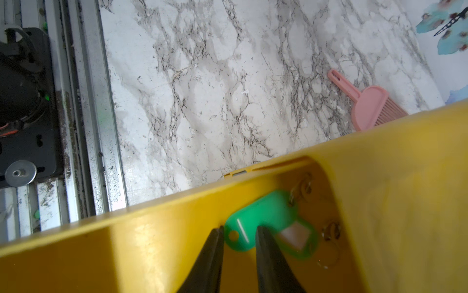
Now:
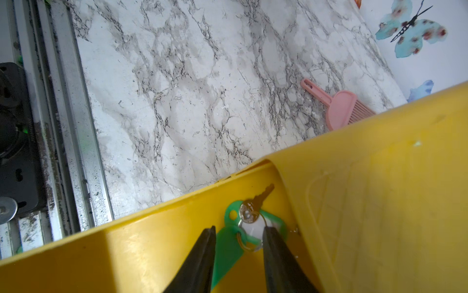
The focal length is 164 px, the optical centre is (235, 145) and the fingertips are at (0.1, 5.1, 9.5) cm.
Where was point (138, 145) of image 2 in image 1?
[154, 123]
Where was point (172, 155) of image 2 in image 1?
[187, 136]
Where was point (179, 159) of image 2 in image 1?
[194, 142]
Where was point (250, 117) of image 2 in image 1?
[271, 105]
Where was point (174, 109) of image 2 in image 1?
[192, 90]
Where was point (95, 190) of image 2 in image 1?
[110, 164]
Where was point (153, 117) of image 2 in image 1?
[171, 96]
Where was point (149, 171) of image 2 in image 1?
[163, 150]
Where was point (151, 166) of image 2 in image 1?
[165, 146]
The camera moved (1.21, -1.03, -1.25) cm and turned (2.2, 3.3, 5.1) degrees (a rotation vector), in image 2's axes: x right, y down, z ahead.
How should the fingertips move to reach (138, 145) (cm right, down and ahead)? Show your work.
Match in image 1: (154, 123)
Lens distortion: small
With the camera's turn undone = (154, 123) rotated by (-2.2, -3.3, -5.1) degrees = (141, 137)
Shift in y = 137 − 145 = -8 px, too small to triangulate
Depth ≈ 25.6 cm
Right of the camera = (x − centre x) × depth / focal length = (138 − 235) × 25.6 / 164 = -15.1 cm
Down from the camera = (y − centre y) × depth / focal length = (145 − 145) × 25.6 / 164 = 0.0 cm
From the fingertips = (right, down, depth) − fingertips = (-15.1, 0.0, 25.6) − (0.1, 5.1, 9.5) = (-15.2, -5.1, 16.1) cm
Between the fingers? no
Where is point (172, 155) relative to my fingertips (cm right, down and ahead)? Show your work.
Match in image 1: (187, 136)
Lens distortion: small
With the camera's turn undone = (187, 136) rotated by (-2.2, -3.3, -5.1) degrees = (176, 147)
Shift in y = 147 − 155 = -8 px, too small to triangulate
Depth ≈ 26.4 cm
Right of the camera ≈ -10.1 cm
Down from the camera ≈ 1.4 cm
From the fingertips = (right, down, depth) − fingertips = (-10.1, 1.4, 26.4) − (0.1, 5.1, 9.5) = (-10.2, -3.7, 16.9) cm
Between the fingers? no
